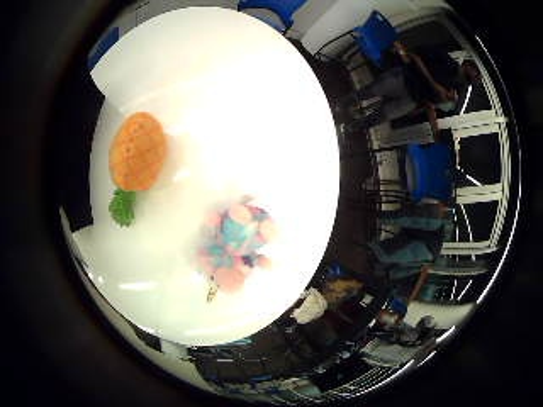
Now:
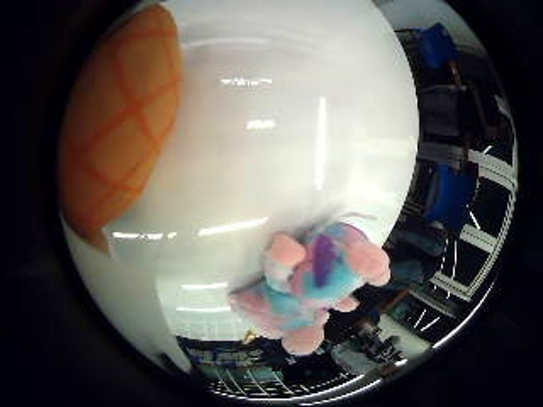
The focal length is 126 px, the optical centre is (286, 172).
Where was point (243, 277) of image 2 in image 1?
[202, 245]
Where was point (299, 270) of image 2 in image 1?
[217, 227]
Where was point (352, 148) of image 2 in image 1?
[246, 164]
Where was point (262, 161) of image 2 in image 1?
[198, 180]
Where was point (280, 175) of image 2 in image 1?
[207, 184]
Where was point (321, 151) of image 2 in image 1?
[225, 170]
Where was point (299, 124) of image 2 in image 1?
[211, 161]
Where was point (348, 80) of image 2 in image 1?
[237, 128]
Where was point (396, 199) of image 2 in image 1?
[321, 188]
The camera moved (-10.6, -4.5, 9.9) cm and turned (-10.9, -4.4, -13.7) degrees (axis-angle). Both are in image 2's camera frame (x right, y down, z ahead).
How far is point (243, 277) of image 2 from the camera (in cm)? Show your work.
Same point in image 1: (202, 245)
Lens distortion: too large to triangulate
Depth ≈ 9.2 cm
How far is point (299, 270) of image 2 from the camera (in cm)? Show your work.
Same point in image 1: (217, 227)
Lens distortion: too large to triangulate
Depth ≈ 7.3 cm
